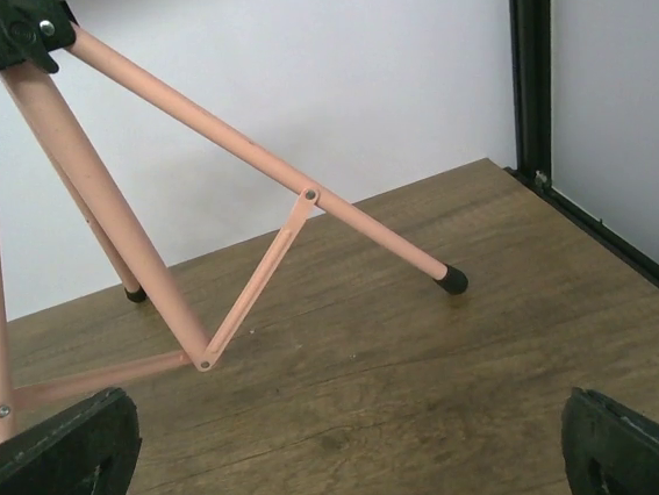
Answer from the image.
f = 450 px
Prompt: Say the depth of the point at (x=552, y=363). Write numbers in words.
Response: Two hundred eighty-seven millimetres

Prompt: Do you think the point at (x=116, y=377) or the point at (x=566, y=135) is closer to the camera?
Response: The point at (x=116, y=377)

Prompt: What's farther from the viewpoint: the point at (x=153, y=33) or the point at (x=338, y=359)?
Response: The point at (x=153, y=33)

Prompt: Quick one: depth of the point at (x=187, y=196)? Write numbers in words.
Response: Five hundred nine millimetres

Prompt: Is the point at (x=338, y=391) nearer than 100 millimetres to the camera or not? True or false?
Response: False

